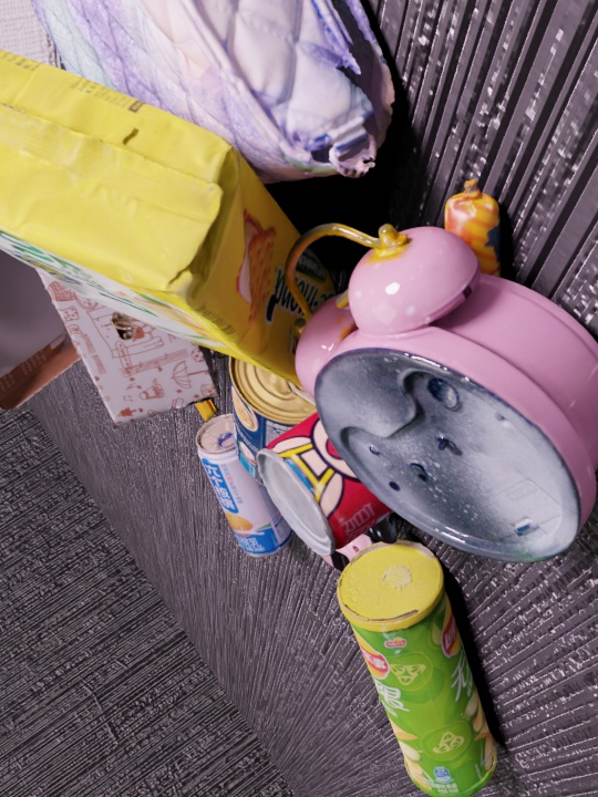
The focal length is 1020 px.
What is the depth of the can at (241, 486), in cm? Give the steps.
Opposite edges: (204, 422), (272, 554)
Real span ≈ 13.3 cm
Apparent span = √((272 − 204)² + (554 − 422)²) = 148 px
Depth = focal length × real span ÷ apparent span = 1020 × 13.3 ÷ 148 = 91.7 cm
